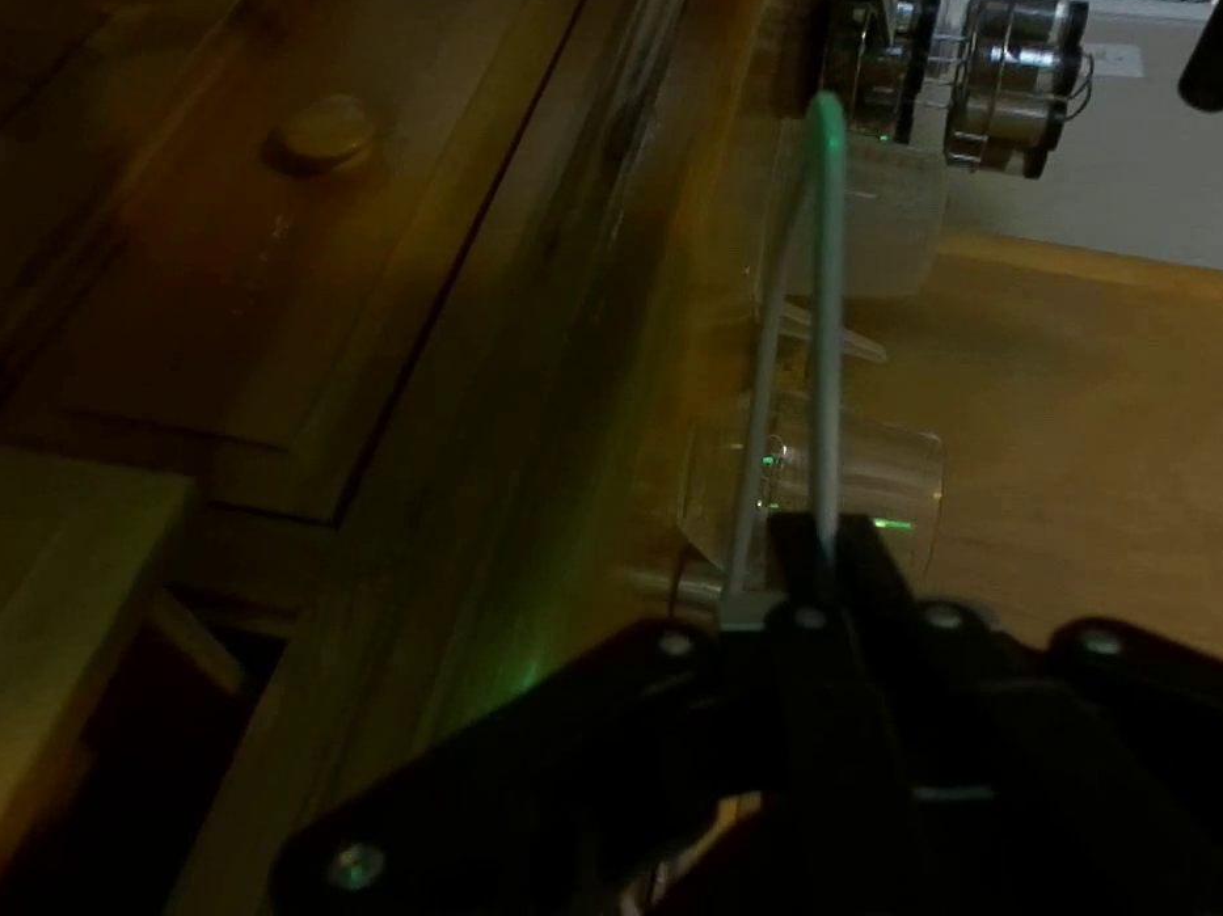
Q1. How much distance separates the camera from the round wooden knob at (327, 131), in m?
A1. 0.451 m

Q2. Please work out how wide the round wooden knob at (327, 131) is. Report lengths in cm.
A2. 4.3 cm

